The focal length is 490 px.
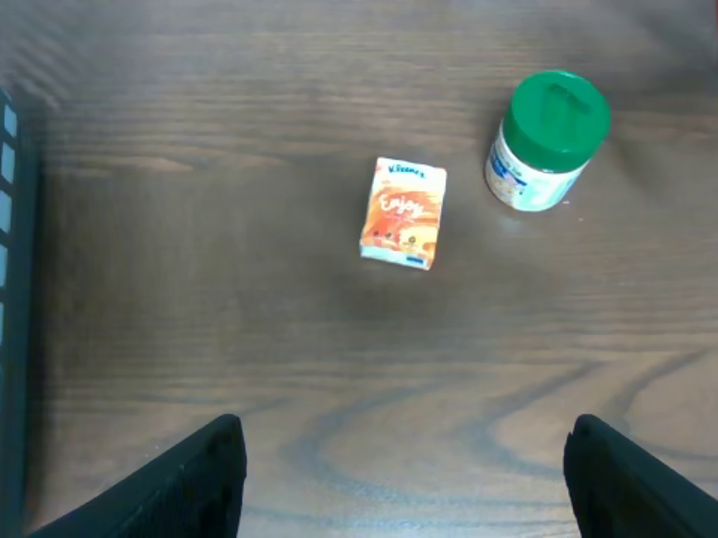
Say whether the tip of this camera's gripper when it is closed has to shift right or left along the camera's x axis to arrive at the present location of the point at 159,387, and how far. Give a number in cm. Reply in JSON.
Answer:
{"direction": "left", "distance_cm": 13.7}

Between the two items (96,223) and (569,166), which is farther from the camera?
(96,223)

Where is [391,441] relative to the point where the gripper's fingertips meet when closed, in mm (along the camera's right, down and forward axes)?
(13, 77, 216)

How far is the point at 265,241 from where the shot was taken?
366 mm

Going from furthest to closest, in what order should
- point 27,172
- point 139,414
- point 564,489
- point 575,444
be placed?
point 27,172, point 139,414, point 564,489, point 575,444

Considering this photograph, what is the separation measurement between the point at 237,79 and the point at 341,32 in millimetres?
105

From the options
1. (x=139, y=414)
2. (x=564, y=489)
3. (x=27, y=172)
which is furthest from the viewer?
(x=27, y=172)

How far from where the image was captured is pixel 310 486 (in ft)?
0.995

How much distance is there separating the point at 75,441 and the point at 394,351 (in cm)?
20.8

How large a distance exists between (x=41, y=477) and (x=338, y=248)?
0.233 meters

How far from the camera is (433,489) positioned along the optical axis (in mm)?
300

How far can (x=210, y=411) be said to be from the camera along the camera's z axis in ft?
1.056

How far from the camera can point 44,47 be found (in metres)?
0.438

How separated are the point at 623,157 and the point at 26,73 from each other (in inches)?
19.75

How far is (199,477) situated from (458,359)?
10.59 inches

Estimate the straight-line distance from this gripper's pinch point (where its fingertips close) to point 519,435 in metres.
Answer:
0.247

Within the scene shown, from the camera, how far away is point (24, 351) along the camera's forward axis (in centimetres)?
32.5

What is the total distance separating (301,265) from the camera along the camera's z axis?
1.173 ft

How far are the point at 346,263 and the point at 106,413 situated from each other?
18.3 centimetres

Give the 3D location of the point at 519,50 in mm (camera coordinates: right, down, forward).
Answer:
(147, -200, 431)

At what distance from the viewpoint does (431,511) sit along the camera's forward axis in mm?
295

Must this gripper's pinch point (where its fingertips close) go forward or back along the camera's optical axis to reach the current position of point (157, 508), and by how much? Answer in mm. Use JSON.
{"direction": "back", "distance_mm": 28}

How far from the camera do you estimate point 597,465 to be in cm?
7.7

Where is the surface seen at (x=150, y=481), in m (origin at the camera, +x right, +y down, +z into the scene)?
(-0.028, 0.029, 0.069)

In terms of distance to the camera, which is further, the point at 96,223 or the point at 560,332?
the point at 96,223

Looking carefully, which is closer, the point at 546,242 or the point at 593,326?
the point at 593,326

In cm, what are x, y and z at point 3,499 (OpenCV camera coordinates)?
(-19.1, 12.5, 27.9)
